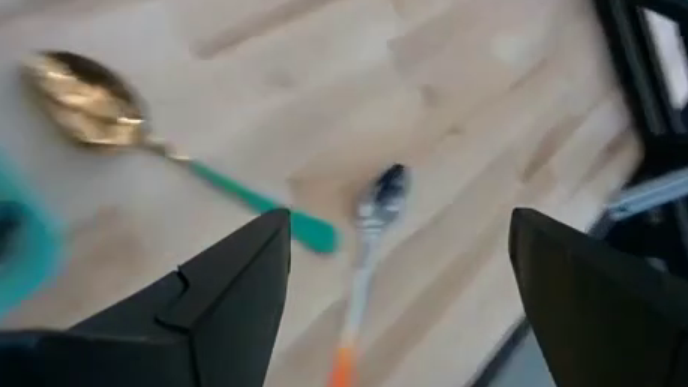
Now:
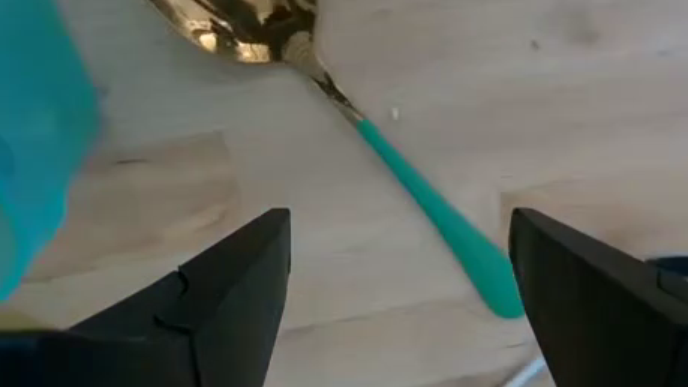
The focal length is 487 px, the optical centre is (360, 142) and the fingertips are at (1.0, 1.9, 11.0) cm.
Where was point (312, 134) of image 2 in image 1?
[168, 183]
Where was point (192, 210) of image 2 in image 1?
[110, 264]
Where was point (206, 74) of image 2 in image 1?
[89, 169]
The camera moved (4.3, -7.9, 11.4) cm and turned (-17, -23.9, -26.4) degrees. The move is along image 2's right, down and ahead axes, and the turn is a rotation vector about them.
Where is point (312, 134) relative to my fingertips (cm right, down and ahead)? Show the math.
Same point in image 1: (168, 183)
Lens distortion: small
Corrected for the turn = (168, 183) rotated by (17, 23.9, 26.4) degrees = (407, 0)
Disparity in y = 0 − 134 = -134 px
Pixels from centre = 0 − 142 = -142 px
Depth = (focal length × move down − pixels from centre × move ahead) ÷ disparity = (487 × (-7.9) − (-142) × 11.4) ÷ (-134) = (-3847.3 − (-1618.8)) ÷ (-134) = -2228.5 ÷ (-134) = 16.6 cm
Right of the camera = (x − centre x) × depth ÷ focal length = (312 − 360) × 16.6 ÷ 487 = -1.6 cm
Down from the camera = (y − centre y) × depth ÷ focal length = (134 − 142) × 16.6 ÷ 487 = -0.3 cm
From the fingertips = (right, down, depth) − fingertips = (-1.6, -0.3, 16.6) − (1.0, 1.9, 11.0) = (-2.6, -2.2, 5.6) cm
Would closing now pinch that exact spot? no
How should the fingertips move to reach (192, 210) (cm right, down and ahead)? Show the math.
Same point in image 1: (110, 264)
Lens distortion: small
Corrected for the turn = (110, 264) rotated by (17, 23.9, 26.4) degrees = (335, 49)
Disparity in y = 49 − 210 = -161 px
Pixels from centre = 49 − 142 = -93 px
Depth = (focal length × move down − pixels from centre × move ahead) ÷ disparity = (487 × (-7.9) − (-93) × 11.4) ÷ (-161) = (-3847.3 − (-1060.2)) ÷ (-161) = -2787.1 ÷ (-161) = 17.3 cm
Right of the camera = (x − centre x) × depth ÷ focal length = (192 − 360) × 17.3 ÷ 487 = -6.0 cm
Down from the camera = (y − centre y) × depth ÷ focal length = (210 − 142) × 17.3 ÷ 487 = 2.4 cm
From the fingertips = (right, down, depth) − fingertips = (-6.0, 2.4, 17.3) − (1.0, 1.9, 11.0) = (-7.0, 0.5, 6.3) cm
Would closing now pinch that exact spot? no
